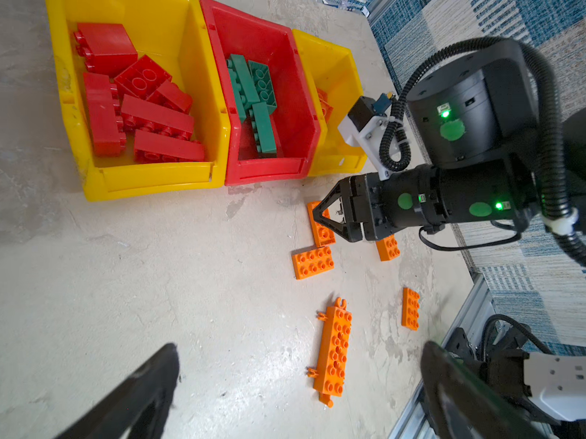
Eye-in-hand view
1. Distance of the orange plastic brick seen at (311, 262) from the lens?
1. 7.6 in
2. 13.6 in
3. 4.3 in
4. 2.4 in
2
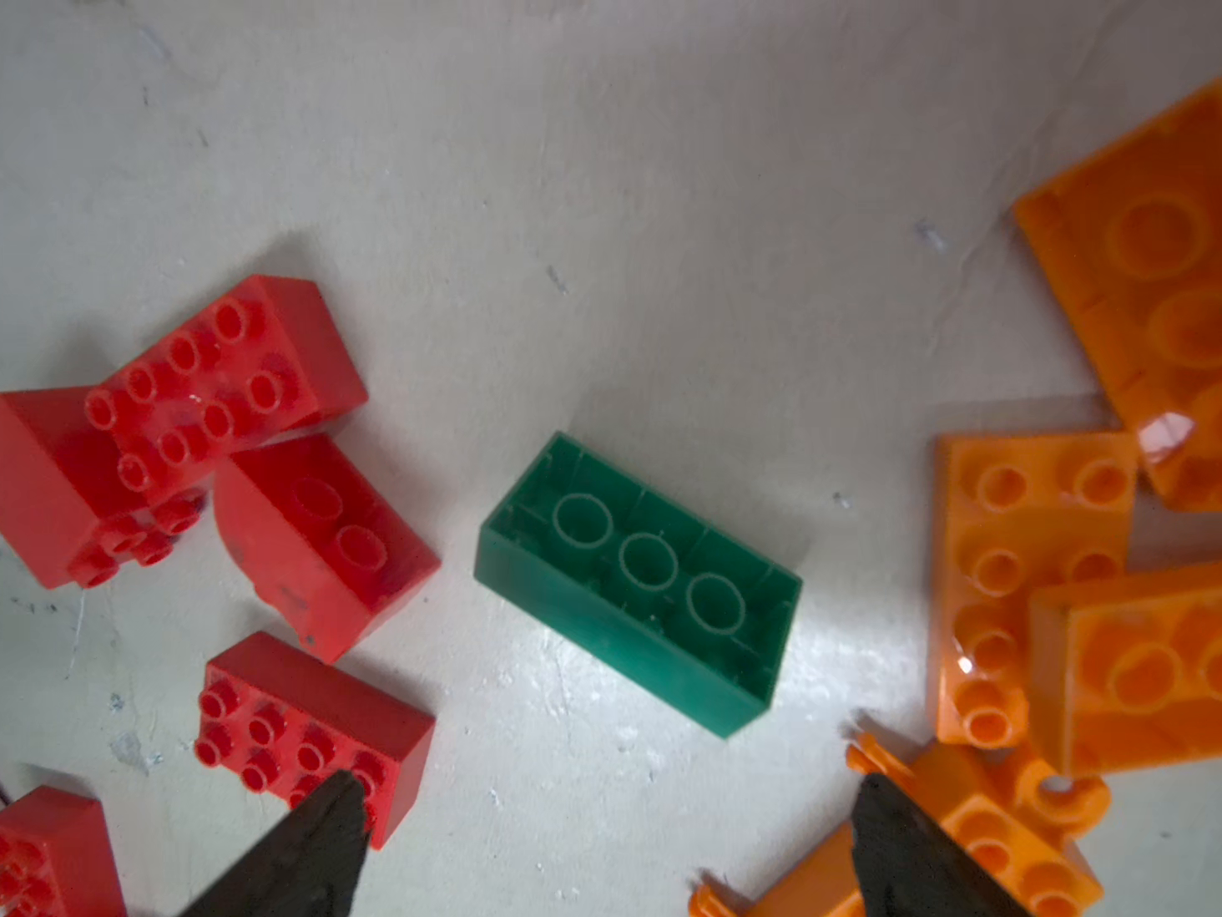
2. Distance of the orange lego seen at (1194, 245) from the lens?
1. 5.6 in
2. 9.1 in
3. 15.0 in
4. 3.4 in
4
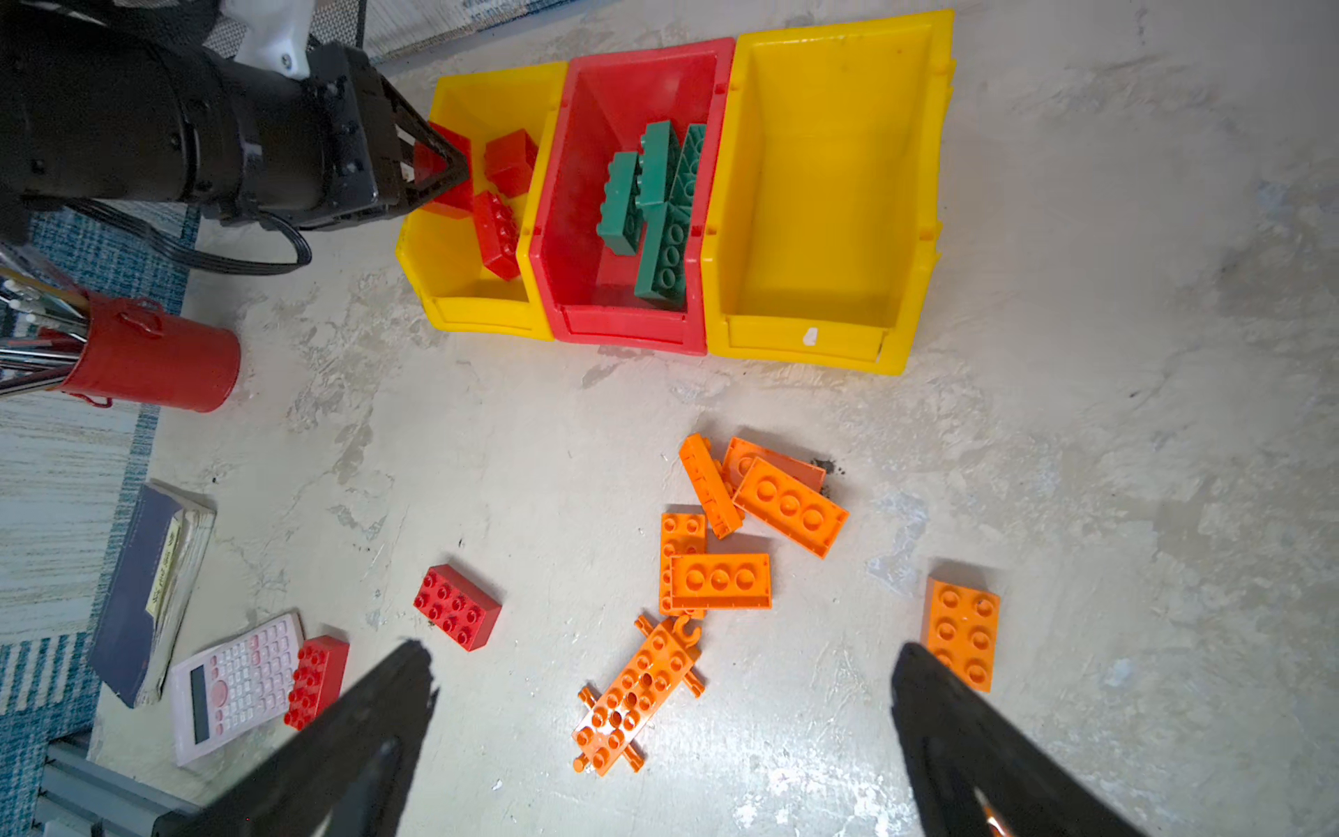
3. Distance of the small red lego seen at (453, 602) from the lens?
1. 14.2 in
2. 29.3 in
1
